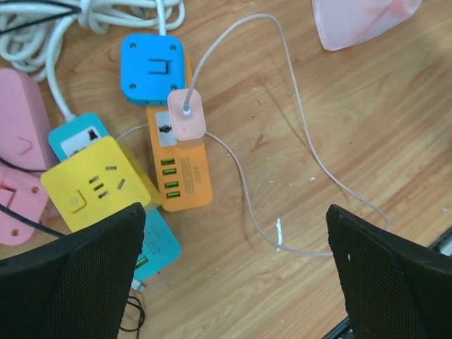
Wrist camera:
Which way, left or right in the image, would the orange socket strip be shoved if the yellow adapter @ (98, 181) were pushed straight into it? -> right
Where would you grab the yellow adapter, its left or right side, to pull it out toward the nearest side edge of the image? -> left
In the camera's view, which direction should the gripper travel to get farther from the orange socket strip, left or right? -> right
